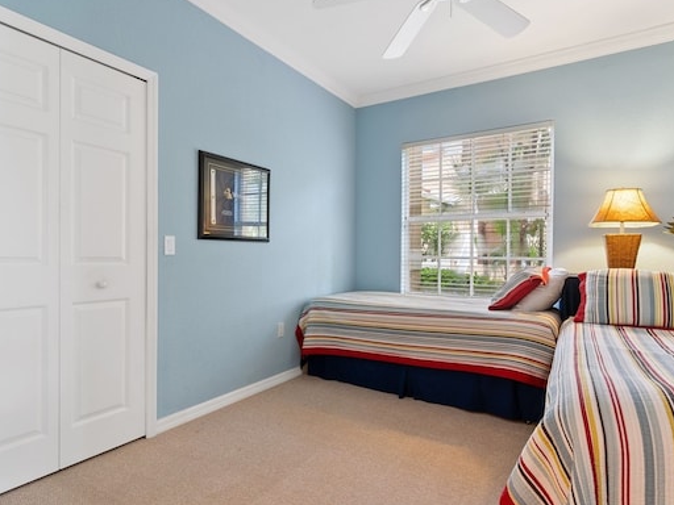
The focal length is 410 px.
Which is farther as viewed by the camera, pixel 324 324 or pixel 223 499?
pixel 324 324

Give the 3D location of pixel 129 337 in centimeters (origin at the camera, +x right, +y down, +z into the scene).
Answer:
(-109, 45, 210)

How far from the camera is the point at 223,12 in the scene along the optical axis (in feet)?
8.55

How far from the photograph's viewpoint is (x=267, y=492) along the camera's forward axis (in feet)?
5.45

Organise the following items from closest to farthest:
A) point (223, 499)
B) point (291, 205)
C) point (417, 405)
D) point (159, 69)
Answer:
point (223, 499)
point (159, 69)
point (417, 405)
point (291, 205)

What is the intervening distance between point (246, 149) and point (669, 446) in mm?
2601

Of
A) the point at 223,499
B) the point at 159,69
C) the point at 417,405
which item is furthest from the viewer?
the point at 417,405

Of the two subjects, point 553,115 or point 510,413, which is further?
point 553,115

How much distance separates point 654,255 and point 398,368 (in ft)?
6.53

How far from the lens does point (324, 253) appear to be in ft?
12.1

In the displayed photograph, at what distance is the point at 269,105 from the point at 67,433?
7.81 ft

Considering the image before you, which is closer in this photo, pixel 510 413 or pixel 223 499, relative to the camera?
pixel 223 499

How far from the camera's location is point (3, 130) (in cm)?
163

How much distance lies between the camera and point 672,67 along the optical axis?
2.95 metres

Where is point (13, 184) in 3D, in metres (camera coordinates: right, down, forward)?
(-1.34, -0.28, 1.66)

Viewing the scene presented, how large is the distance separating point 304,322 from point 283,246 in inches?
24.9

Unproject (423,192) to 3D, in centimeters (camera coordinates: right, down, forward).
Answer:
(81, -56, 391)

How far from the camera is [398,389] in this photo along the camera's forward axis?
2899 millimetres

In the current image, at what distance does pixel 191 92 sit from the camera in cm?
244

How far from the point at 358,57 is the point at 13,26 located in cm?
230

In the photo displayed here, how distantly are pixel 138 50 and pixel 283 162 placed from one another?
1260mm

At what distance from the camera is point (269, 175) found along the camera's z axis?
3.01m

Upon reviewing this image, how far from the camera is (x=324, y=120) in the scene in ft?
12.1
